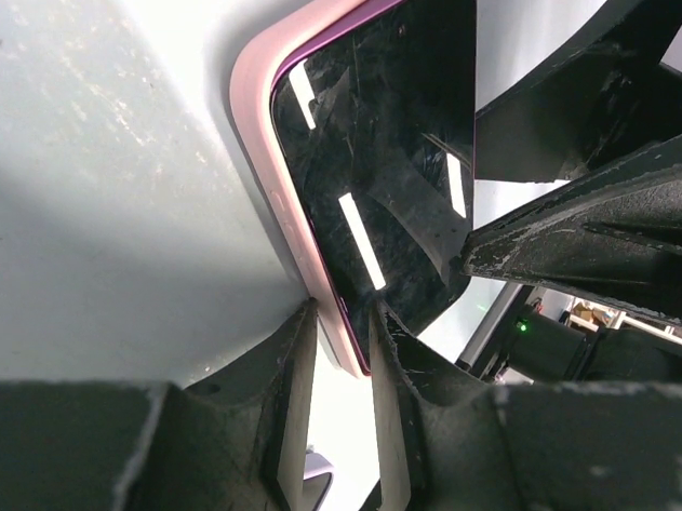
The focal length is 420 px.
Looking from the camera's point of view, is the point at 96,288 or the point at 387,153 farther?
the point at 387,153

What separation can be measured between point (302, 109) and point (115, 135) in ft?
0.129

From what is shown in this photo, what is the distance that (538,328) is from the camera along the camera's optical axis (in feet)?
1.308

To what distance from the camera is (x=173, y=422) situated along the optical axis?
0.132 feet

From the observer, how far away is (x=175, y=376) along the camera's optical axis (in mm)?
115

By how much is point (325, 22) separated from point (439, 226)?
9.0 centimetres

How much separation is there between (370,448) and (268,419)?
0.213m

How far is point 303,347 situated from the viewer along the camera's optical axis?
0.119m

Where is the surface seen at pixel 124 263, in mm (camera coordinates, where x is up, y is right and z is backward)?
(-2, -47, -91)

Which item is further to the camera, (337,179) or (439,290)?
(439,290)

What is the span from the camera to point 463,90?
0.453ft

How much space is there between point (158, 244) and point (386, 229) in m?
0.073

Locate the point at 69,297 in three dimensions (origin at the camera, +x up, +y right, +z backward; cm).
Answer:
(-0.9, -5.5, -8.5)

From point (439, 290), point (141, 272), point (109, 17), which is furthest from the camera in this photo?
point (439, 290)

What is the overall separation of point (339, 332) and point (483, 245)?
2.33 inches

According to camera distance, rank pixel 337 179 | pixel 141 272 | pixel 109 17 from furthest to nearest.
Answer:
1. pixel 337 179
2. pixel 141 272
3. pixel 109 17

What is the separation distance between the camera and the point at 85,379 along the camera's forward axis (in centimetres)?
9.5

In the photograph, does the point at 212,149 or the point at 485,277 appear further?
the point at 485,277

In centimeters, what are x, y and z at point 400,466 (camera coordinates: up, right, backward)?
(-3.5, 1.0, -6.9)

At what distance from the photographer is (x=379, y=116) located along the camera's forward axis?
11.7cm

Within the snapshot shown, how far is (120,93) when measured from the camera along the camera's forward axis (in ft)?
0.255

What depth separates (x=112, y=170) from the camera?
0.082 m

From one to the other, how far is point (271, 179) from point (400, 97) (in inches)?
1.77
